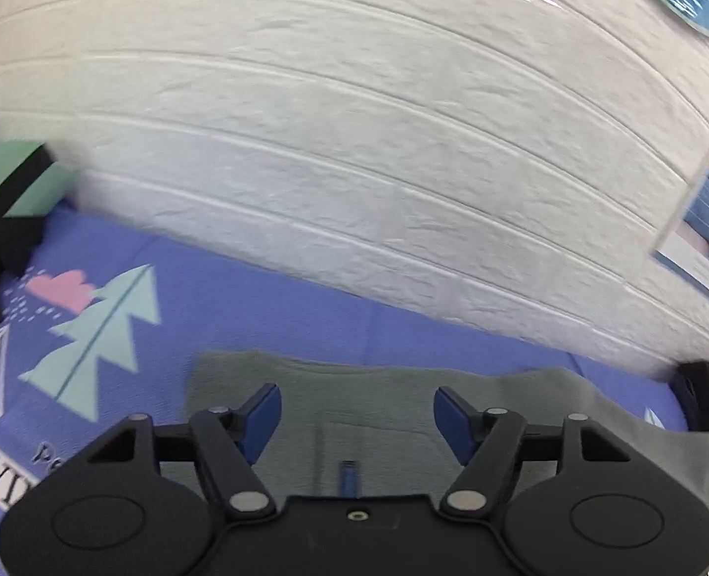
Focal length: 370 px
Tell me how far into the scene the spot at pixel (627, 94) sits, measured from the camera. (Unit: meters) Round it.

Looks like 0.24 meters.

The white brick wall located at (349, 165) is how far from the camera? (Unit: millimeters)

About 325 millimeters from the camera.

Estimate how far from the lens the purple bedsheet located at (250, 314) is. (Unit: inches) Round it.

About 12 inches.

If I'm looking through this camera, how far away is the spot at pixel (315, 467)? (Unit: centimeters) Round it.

21 centimeters or so.

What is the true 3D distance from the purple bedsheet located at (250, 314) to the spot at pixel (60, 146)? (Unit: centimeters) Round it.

About 34 centimeters apart.

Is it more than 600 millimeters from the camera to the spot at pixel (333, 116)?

No

